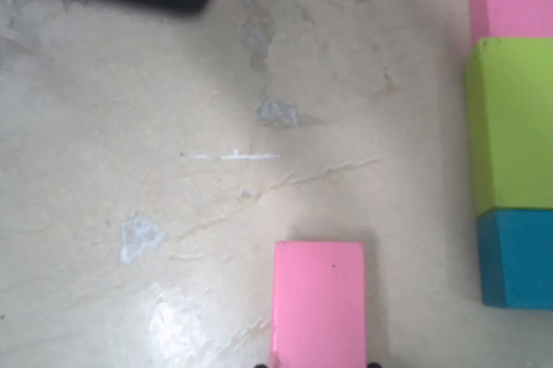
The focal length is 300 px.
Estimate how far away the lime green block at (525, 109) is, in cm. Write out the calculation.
Actual size ≈ 6.0 cm
Opposite edges: (521, 37), (532, 208)
Size in the image = sqrt((532 - 521)^2 + (208 - 37)^2) = 171 px
Distance from the camera = focal length * actual size / size in the image = 300 * 6.0 / 171 = 10.5 cm
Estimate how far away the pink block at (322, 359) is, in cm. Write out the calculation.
Actual size ≈ 3.0 cm
Opposite edges: (270, 359), (366, 359)
Size in the image = 366 - 270 = 96 px
Distance from the camera = focal length * actual size / size in the image = 300 * 3.0 / 96 = 9.4 cm
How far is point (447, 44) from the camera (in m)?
0.13
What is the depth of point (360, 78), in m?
0.13
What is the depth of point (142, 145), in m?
0.12
